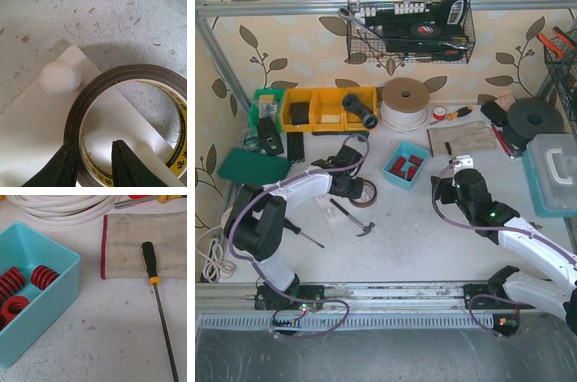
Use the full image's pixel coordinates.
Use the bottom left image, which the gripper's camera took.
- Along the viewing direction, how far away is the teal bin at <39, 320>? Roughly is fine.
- Maybe 26 cm.
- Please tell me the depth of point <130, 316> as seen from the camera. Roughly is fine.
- Estimated at 30 cm.
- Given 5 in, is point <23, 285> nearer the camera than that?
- no
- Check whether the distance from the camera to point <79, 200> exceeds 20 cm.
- yes
